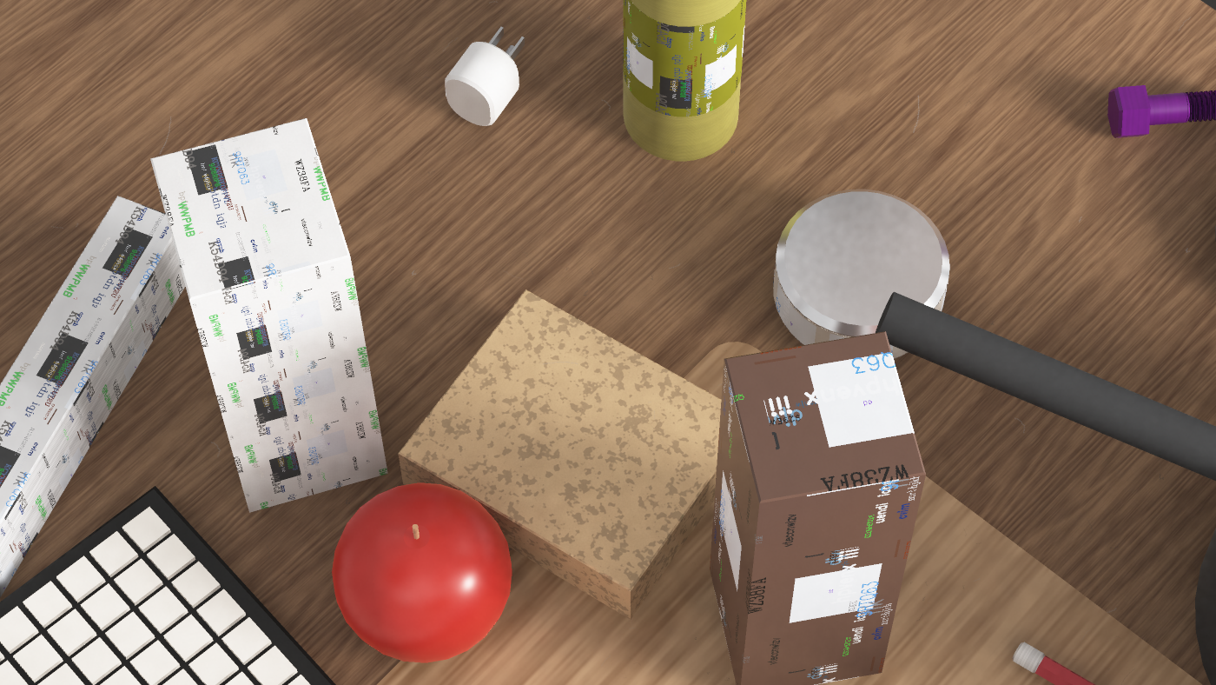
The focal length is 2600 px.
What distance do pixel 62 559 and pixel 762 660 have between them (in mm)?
330

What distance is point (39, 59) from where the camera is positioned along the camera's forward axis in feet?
4.50

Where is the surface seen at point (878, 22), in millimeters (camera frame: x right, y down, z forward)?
(144, -170, 1381)

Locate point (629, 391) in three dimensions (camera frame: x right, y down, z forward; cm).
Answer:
(1.0, 2.3, 123.2)

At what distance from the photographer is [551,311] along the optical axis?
1.25 m

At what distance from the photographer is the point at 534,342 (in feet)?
4.09

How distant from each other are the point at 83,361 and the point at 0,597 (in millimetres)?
117

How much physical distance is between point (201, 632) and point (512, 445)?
16.7 centimetres

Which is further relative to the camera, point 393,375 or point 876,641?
point 393,375

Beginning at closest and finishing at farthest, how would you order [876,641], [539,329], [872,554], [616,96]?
[872,554] < [876,641] < [539,329] < [616,96]

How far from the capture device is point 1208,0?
8.365 ft

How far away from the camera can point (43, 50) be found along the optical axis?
137.5 cm

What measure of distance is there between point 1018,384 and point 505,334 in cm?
25.9

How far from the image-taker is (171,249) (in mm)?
1266

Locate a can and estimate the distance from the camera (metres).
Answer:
(855, 264), 1.265 metres

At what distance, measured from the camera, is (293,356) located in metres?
1.13

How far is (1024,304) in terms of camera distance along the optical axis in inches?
50.96

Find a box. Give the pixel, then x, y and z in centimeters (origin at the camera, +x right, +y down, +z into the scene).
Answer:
(274,311), at (-14.0, -1.3, 109.4)

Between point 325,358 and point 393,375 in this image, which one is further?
point 393,375
